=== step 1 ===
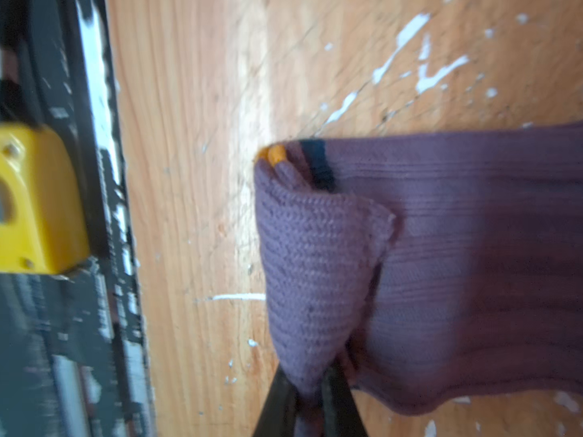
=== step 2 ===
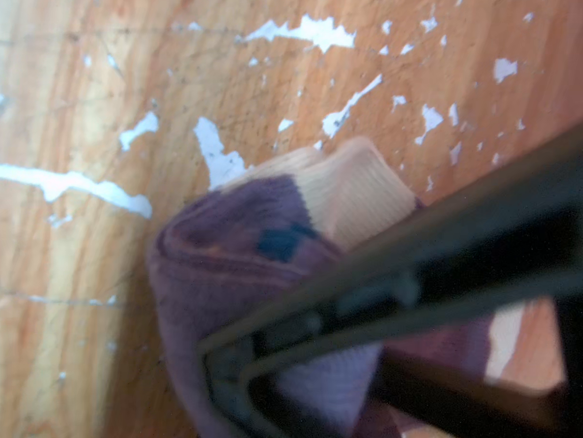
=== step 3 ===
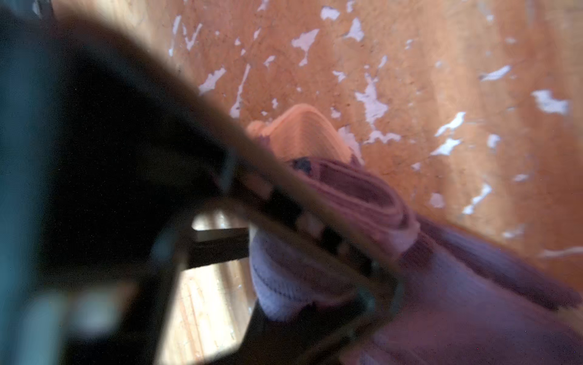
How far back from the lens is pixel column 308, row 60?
0.103m
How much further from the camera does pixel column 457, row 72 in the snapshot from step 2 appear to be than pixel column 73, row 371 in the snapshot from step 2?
0.068m
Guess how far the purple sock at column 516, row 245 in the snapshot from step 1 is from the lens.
0.087m
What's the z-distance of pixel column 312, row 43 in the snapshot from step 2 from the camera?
0.096m
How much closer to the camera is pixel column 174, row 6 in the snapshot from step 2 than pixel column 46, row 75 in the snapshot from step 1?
0.051m
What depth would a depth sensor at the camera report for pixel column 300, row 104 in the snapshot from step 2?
0.097m
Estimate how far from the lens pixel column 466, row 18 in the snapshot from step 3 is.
0.081m
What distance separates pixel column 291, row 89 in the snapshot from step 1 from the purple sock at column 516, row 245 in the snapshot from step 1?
0.093m
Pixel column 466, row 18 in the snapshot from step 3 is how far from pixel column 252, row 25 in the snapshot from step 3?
0.097m
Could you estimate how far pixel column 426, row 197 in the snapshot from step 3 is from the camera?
0.092m
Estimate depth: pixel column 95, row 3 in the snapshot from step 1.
0.108m
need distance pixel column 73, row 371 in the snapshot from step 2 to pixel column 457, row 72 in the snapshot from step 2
0.161m
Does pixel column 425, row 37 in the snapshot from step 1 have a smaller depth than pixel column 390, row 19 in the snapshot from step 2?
yes
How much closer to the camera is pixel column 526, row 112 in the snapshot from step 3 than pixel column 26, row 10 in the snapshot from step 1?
0.038m
